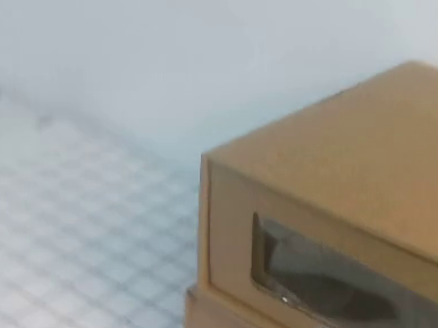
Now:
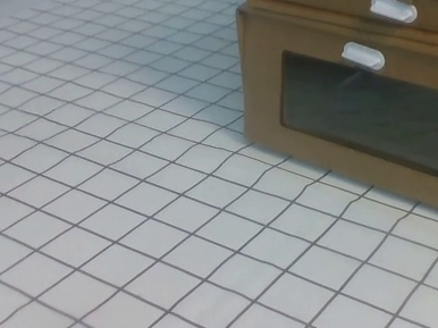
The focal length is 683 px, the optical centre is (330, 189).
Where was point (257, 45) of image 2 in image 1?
out of view
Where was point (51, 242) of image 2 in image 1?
out of view
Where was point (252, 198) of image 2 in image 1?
out of view
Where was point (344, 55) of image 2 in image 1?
out of view
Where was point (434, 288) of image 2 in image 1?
out of view
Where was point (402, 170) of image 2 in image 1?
out of view
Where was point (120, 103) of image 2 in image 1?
[62, 323]
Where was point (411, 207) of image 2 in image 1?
out of view
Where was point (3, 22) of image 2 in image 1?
out of view
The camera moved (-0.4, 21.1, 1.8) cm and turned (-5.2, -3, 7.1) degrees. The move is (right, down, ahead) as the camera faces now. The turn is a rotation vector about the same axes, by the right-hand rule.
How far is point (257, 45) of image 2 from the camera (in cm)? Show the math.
Same point in image 1: out of view, so can't triangulate
Depth ≈ 62.1 cm
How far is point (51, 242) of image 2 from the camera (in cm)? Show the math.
Same point in image 1: out of view, so can't triangulate
Depth ≈ 57.0 cm
